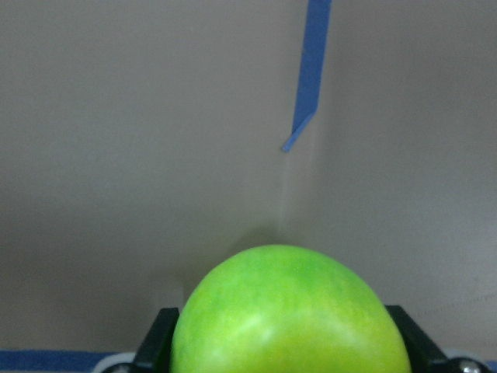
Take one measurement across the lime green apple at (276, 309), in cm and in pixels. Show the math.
Physical span ≈ 7.0 cm
Opposite edges: (183, 309), (385, 309)
Span in pixels = 385 - 183 = 202 px
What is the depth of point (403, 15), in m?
0.154
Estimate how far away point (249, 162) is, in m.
0.154
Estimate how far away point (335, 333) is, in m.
0.106
